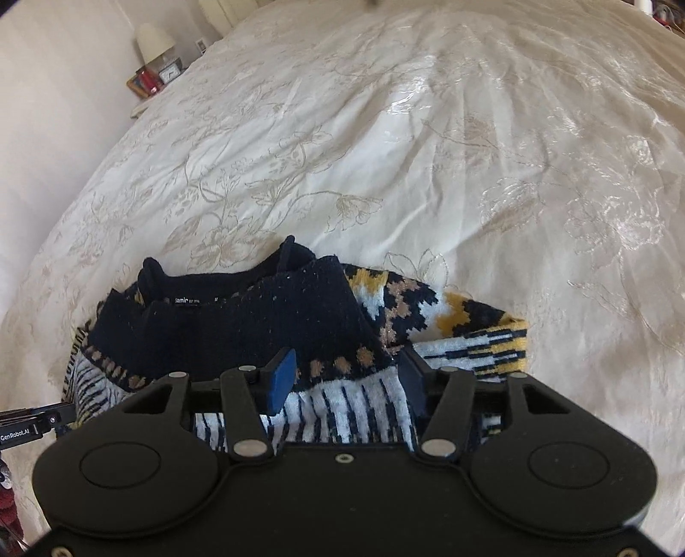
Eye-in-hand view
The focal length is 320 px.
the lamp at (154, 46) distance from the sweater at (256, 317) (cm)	181.3
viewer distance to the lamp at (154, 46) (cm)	110.6
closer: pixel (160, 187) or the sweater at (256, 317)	sweater at (256, 317)
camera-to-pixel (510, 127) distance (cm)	25.4
